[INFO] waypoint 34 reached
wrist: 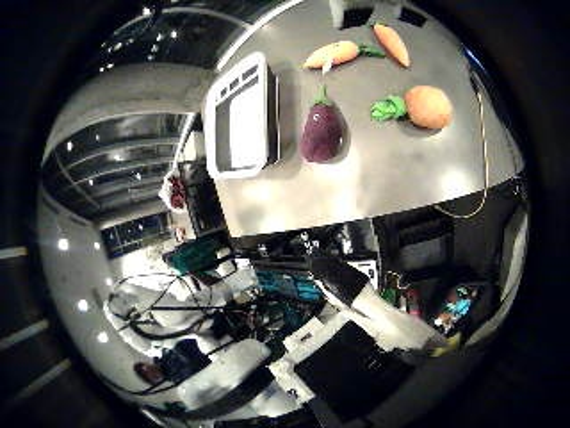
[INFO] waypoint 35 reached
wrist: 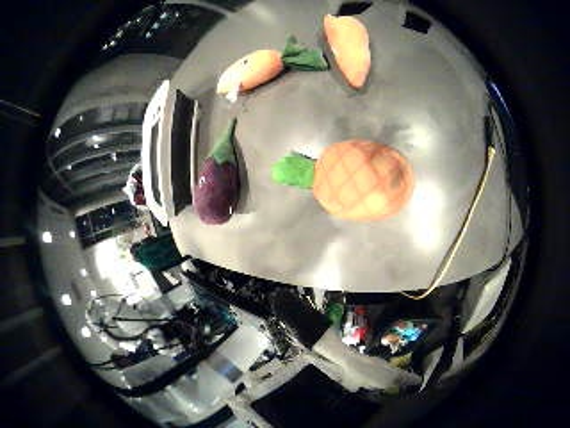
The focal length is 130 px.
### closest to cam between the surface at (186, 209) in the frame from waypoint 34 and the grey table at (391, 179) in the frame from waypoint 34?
The grey table at (391, 179) in the frame from waypoint 34

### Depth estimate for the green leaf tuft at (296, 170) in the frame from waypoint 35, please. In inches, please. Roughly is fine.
6 inches

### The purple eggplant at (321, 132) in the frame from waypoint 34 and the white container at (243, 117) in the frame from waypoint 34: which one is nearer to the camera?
The purple eggplant

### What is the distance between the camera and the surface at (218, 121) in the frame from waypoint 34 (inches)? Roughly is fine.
18 inches

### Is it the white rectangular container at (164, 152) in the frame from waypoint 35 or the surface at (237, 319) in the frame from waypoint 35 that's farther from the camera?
The surface at (237, 319) in the frame from waypoint 35

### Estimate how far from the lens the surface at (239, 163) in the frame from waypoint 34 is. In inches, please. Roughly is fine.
20 inches

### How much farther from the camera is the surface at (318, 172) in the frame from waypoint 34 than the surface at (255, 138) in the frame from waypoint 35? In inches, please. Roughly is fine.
5 inches

